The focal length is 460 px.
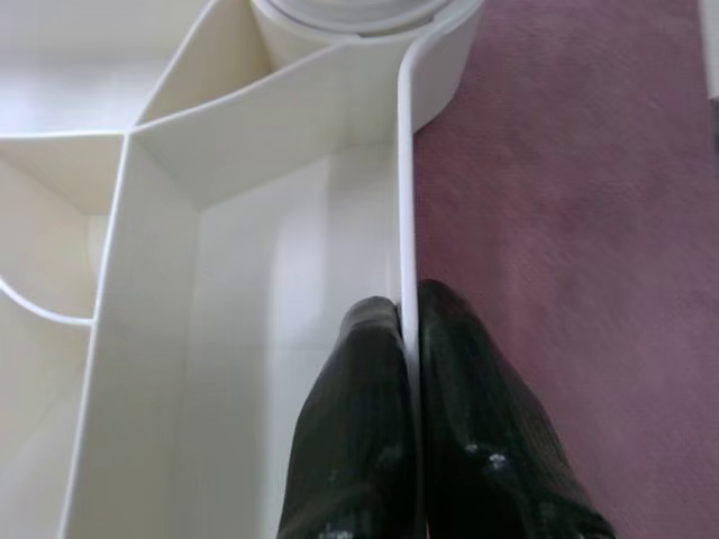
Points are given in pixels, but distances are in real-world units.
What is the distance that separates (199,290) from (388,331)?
0.103m

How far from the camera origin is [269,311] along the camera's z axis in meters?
0.150

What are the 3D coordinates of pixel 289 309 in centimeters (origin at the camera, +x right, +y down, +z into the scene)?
(-2.4, 1.3, 14.9)

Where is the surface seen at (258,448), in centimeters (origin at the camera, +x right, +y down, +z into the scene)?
(-3.0, 5.2, 13.2)

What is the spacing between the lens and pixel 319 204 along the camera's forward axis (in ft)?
0.523

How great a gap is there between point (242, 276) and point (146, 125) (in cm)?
5.5

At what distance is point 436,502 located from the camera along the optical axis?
6.5 cm

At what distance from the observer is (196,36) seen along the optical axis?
0.158 meters

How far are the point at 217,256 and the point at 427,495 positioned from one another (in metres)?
0.117

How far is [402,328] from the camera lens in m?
0.076

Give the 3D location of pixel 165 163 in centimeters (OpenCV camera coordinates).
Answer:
(-6.4, -3.4, 14.8)

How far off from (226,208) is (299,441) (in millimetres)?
117

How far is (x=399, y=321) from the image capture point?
3.09 inches

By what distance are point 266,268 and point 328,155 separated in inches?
1.82

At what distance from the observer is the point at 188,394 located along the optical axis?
0.474 feet

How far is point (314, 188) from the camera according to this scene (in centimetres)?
16.2

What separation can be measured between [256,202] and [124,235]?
4.7 cm

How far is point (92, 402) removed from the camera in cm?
11.4
